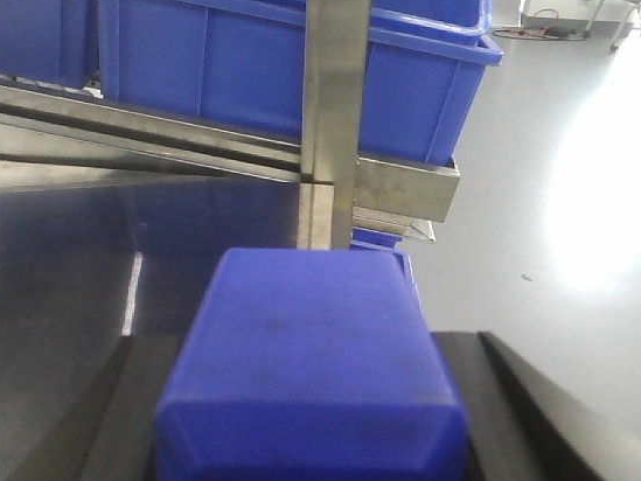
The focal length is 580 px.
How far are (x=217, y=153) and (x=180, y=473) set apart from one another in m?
0.646

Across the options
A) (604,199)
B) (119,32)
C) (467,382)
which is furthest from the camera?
(604,199)

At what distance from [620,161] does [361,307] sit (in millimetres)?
2796

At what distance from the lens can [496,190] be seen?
2272 millimetres

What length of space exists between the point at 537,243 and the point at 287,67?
1497 mm

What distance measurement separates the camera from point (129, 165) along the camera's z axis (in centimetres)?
67.2

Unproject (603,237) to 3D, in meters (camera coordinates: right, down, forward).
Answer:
(0.948, -0.011, 1.977)

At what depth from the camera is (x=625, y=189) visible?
229.9 centimetres

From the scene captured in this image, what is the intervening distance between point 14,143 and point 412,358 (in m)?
0.693

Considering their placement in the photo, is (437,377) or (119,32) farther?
(119,32)

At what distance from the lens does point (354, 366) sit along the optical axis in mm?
81

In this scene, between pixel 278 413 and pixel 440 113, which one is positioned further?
pixel 440 113

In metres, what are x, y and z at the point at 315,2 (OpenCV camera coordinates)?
(-0.005, -0.232, 0.554)

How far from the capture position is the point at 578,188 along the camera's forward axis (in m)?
2.300

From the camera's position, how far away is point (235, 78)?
0.673 m

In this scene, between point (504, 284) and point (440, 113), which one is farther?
point (504, 284)

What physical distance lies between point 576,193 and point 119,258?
2.122 metres

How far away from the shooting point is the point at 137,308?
45.2cm

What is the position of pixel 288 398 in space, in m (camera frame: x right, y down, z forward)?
(-0.004, 0.020, 0.073)

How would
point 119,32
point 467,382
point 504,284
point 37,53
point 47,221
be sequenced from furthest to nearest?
point 504,284, point 37,53, point 119,32, point 47,221, point 467,382

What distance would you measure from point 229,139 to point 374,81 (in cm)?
18.4

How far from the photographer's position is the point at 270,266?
11.0cm

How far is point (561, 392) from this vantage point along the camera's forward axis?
0.092 m
